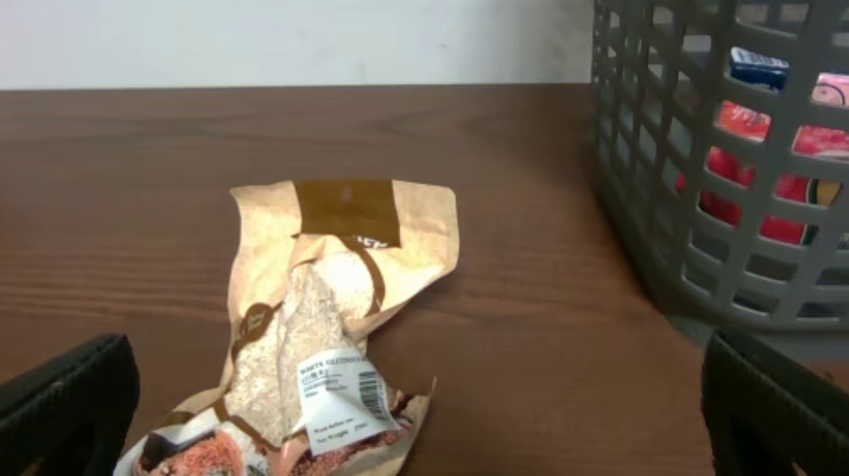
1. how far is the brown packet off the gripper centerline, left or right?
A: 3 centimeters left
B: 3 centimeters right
A
